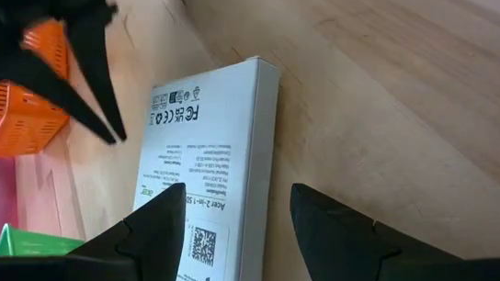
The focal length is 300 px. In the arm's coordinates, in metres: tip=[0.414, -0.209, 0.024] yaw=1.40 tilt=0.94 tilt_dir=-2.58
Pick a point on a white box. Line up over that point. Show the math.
White box: pixel (210, 124)
Spot straight below the gripper: (239, 196)
Offset right in the image ≈ -0.009 m
Offset up in the image ≈ 0.029 m
Image right, in the arm's axes = (cos(yaw), sin(yaw)) = (cos(1.40), sin(1.40)) = (0.170, 0.985)
Image up, in the arm's axes = (-sin(yaw), cos(yaw)) = (-0.985, 0.170)
Move = offset right * image right + offset up * image up = -0.009 * (0.170, 0.985) + 0.029 * (-0.985, 0.170) = (-0.030, -0.004) m
New position = tip + move = (0.414, -0.209) + (-0.030, -0.004) = (0.384, -0.213) m
Distance to move = sqrt((-0.030)^2 + (-0.004)^2) = 0.030 m
Already lined up (within 0.02 m)? 0.030 >= 0.02, so no
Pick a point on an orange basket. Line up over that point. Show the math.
Orange basket: pixel (22, 122)
Spot straight below the gripper: (239, 196)
Offset right in the image ≈ -0.243 m
Offset up in the image ≈ 0.090 m
Image right, in the arm's axes = (cos(yaw), sin(yaw)) = (cos(1.40), sin(1.40)) = (0.170, 0.985)
Image up, in the arm's axes = (-sin(yaw), cos(yaw)) = (-0.985, 0.170)
Move = offset right * image right + offset up * image up = -0.243 * (0.170, 0.985) + 0.090 * (-0.985, 0.170) = (-0.130, -0.224) m
New position = tip + move = (0.414, -0.209) + (-0.130, -0.224) = (0.284, -0.433) m
Distance to move = sqrt((-0.130)^2 + (-0.224)^2) = 0.259 m
Already lined up (within 0.02 m)? 0.259 >= 0.02, so no
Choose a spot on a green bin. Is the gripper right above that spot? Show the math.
Green bin: pixel (20, 242)
Spot straight below the gripper: (239, 196)
Offset right in the image ≈ -0.161 m
Offset up in the image ≈ -0.018 m
Image right, in the arm's axes = (cos(yaw), sin(yaw)) = (cos(1.40), sin(1.40)) = (0.170, 0.985)
Image up, in the arm's axes = (-sin(yaw), cos(yaw)) = (-0.985, 0.170)
Move = offset right * image right + offset up * image up = -0.161 * (0.170, 0.985) + (-0.018) * (-0.985, 0.170) = (-0.010, -0.162) m
New position = tip + move = (0.414, -0.209) + (-0.010, -0.162) = (0.404, -0.371) m
Distance to move = sqrt((-0.010)^2 + (-0.162)^2) = 0.162 m
Lined up (within 0.02 m)? 0.162 >= 0.02, so no
